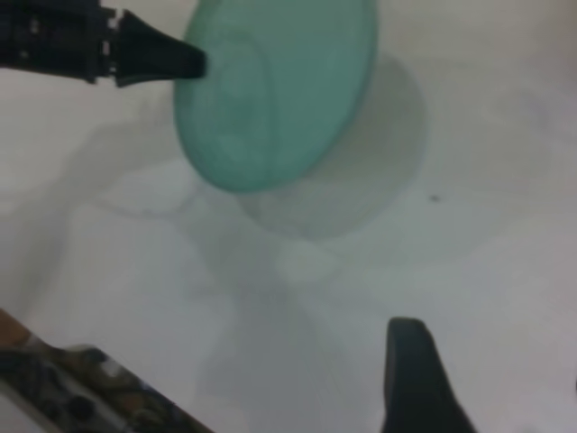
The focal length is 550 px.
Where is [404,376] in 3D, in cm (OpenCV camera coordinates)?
(2.2, 2.8, 9.9)

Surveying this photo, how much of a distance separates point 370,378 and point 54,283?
14.48 inches

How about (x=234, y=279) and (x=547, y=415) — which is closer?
(x=547, y=415)

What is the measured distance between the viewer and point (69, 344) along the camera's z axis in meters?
0.55

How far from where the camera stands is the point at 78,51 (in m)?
0.41

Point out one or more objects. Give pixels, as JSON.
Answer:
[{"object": "green plate", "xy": [275, 90]}]

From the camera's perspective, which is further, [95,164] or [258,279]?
[95,164]

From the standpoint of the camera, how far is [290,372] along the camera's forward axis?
1.434 ft

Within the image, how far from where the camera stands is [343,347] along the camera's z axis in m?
0.43

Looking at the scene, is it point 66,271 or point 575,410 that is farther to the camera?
point 66,271

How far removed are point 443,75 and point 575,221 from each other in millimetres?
175

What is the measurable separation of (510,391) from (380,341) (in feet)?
0.31

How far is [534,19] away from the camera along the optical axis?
0.47 metres

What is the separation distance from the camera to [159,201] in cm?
57.8

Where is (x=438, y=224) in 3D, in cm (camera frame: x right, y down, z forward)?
(12.2, 0.2, 43.4)

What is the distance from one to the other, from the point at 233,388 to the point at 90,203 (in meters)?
0.29

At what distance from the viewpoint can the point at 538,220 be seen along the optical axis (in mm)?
402

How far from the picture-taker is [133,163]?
0.62 m
